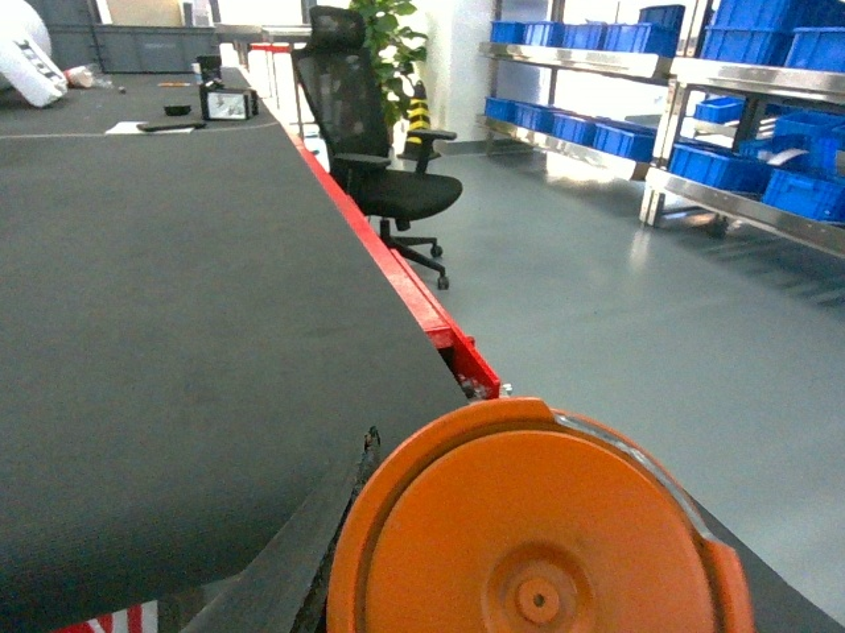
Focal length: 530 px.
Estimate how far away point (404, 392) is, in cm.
47.6
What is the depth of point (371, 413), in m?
0.45
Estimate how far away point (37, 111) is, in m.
1.65
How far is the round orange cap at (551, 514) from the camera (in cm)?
6.6
